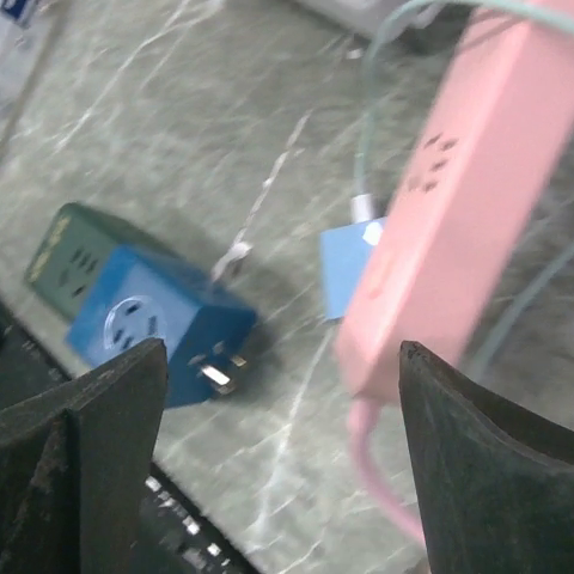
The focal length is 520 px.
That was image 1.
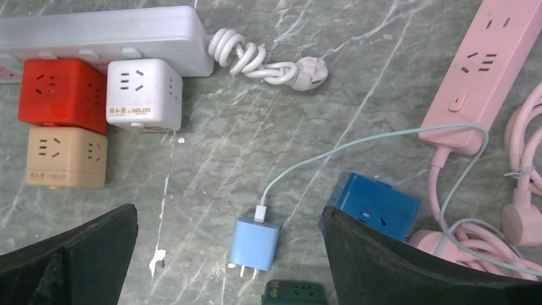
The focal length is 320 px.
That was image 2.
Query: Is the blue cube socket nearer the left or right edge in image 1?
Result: left
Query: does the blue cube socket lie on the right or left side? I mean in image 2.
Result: right
